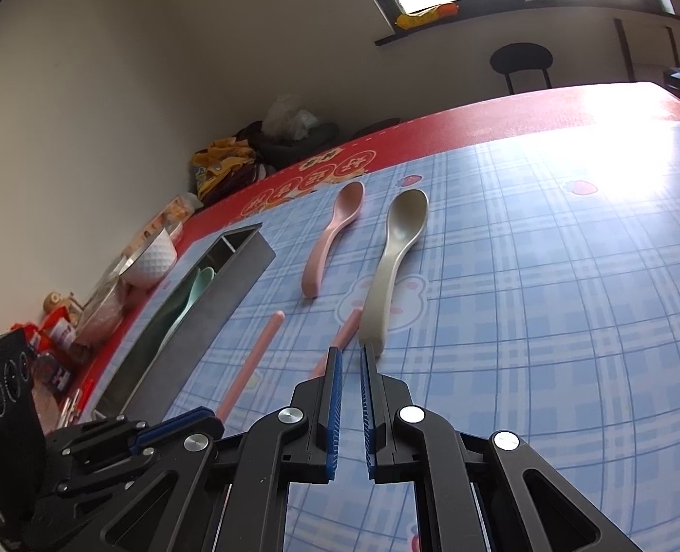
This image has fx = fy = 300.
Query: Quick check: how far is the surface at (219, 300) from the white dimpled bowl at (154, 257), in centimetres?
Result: 35.6
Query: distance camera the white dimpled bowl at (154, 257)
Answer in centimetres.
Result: 51.8
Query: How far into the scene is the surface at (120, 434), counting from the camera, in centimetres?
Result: 12.9
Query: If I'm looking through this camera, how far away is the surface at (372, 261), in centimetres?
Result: 23.7
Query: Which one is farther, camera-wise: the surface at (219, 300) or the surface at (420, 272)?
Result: surface at (219, 300)
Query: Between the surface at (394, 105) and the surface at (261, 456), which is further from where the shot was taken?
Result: surface at (394, 105)
